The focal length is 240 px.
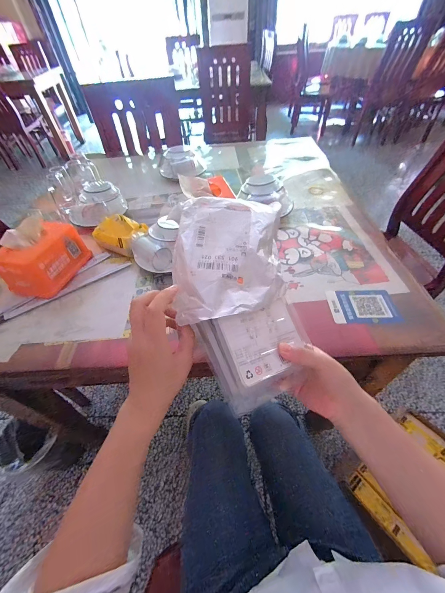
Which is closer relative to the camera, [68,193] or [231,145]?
[68,193]

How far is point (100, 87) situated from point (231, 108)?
1.125m

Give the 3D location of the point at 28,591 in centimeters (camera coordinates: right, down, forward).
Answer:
(-18.2, 27.7, 21.7)

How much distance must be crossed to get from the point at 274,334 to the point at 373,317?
0.248 m

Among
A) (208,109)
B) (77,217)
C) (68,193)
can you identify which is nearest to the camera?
(77,217)

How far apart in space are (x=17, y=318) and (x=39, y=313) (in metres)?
0.044

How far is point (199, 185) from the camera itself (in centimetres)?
61.3

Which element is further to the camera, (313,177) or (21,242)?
(313,177)

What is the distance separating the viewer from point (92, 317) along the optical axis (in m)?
0.479

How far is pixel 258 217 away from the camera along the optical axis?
0.339 m

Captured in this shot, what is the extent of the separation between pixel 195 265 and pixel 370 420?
288 mm

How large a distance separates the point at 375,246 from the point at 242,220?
0.412 meters

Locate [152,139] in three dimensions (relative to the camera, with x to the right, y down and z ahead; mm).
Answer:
(-300, -672, 1062)

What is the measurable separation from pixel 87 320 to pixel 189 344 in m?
0.284

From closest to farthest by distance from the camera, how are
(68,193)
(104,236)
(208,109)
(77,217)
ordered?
1. (104,236)
2. (77,217)
3. (68,193)
4. (208,109)

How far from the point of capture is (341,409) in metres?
0.305

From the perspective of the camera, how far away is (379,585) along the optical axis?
22.8 cm

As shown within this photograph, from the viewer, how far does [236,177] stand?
0.840 metres

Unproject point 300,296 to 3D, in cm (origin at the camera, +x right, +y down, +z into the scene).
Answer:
(15.5, 0.2, 49.0)

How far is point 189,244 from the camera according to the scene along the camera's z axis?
315 millimetres

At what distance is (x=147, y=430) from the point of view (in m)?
0.280

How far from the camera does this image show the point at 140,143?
1.070 m

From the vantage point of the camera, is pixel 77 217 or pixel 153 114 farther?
pixel 153 114
